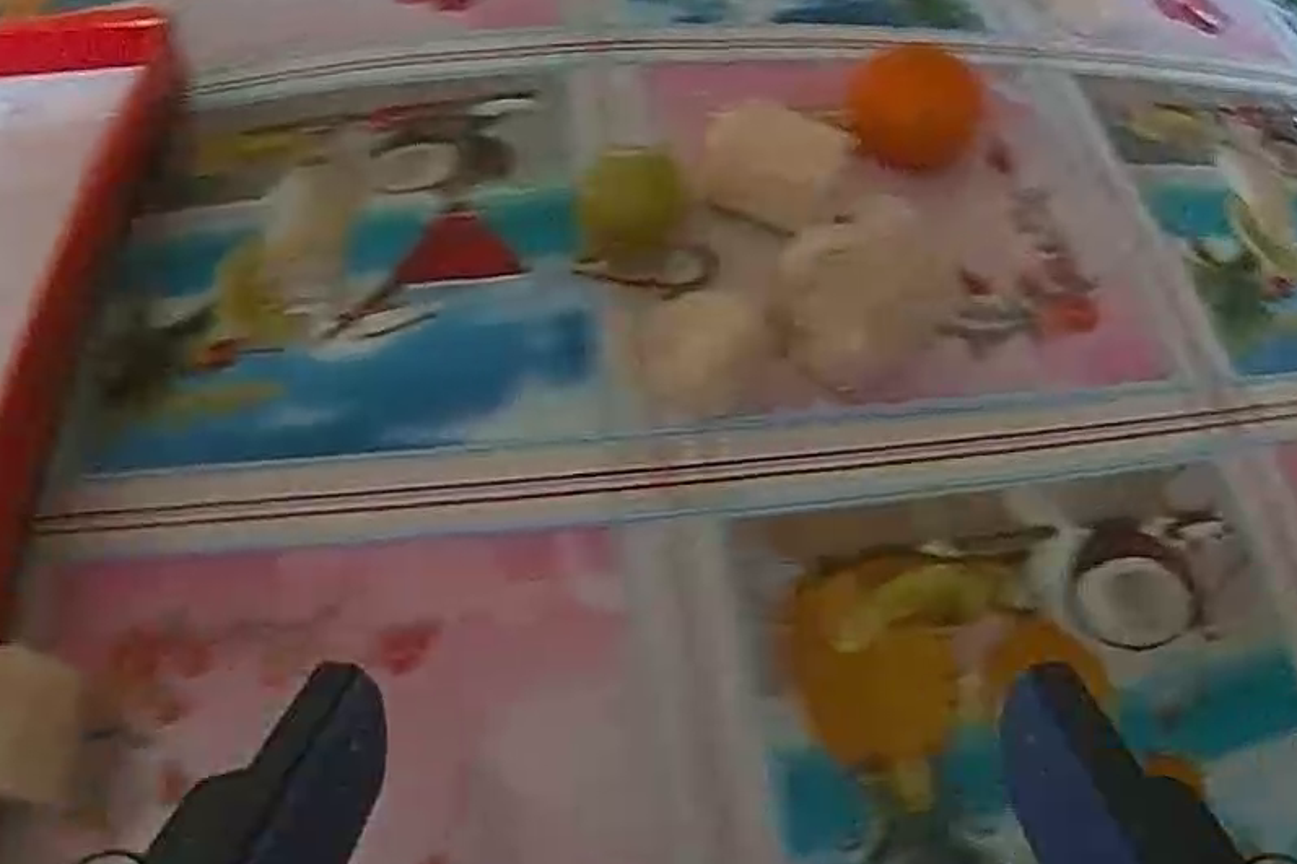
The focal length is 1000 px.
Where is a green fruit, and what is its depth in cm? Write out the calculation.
Position in the image: (635, 189)
Edge pixels: (576, 204), (687, 204)
Span in the image = 687 - 576 = 111 px
Actual span ≈ 2.5 cm
Depth = focal length · actual span / span in the image = 1000 · 2.5 / 111 = 22.5 cm
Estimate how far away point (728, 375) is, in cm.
21.9
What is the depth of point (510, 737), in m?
0.170
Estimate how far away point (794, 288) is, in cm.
20.7
